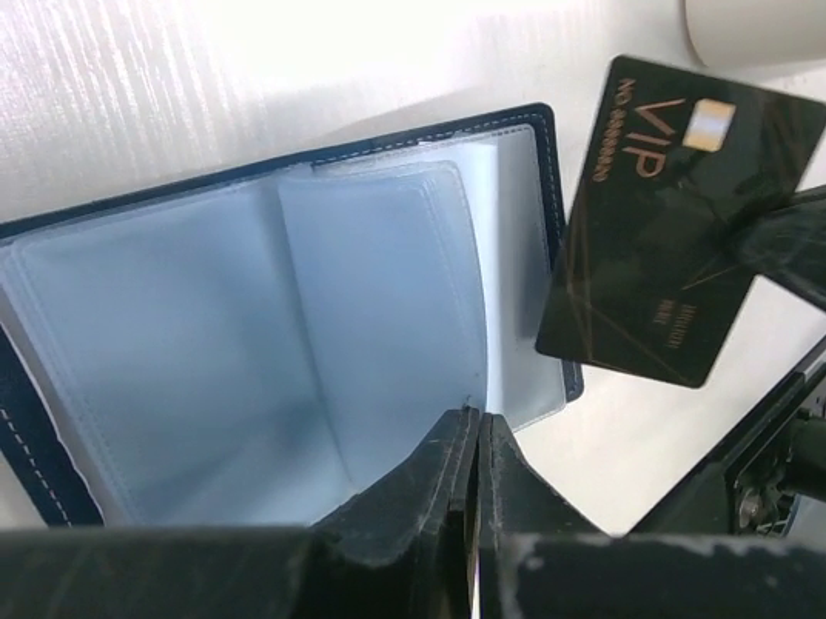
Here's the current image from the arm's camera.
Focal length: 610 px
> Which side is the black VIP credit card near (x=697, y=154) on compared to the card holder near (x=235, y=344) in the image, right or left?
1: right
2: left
1
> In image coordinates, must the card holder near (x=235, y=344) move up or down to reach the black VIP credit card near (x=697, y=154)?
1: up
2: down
1
